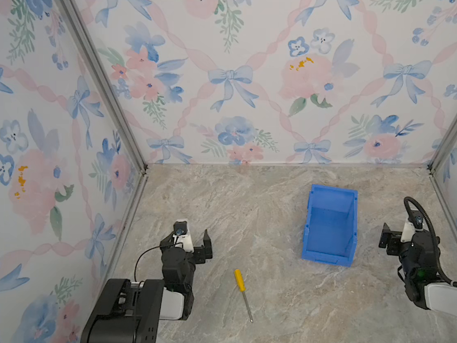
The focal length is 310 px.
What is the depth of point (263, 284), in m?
0.919
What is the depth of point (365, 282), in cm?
92.6
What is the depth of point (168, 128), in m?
1.131
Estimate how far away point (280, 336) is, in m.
0.829
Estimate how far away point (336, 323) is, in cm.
85.1
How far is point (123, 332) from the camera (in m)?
0.446
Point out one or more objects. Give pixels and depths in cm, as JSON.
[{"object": "blue plastic bin", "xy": [332, 218], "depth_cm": 106.4}]
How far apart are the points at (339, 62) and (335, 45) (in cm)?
5.1
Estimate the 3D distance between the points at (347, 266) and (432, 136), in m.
0.609
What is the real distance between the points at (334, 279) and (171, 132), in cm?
78.0
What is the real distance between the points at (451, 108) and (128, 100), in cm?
110.1
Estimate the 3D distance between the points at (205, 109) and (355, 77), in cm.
51.3
